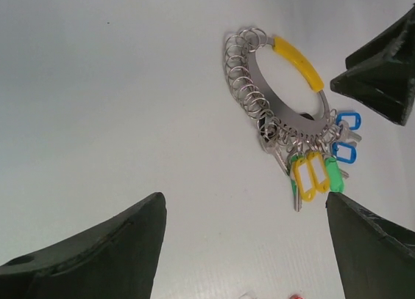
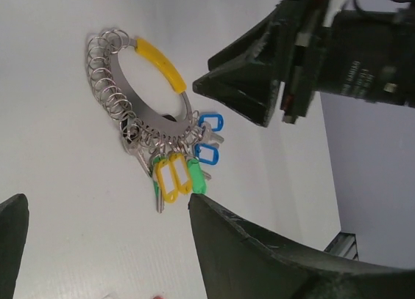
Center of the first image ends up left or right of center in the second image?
left
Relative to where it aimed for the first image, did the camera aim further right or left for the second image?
right
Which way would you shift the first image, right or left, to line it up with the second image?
left
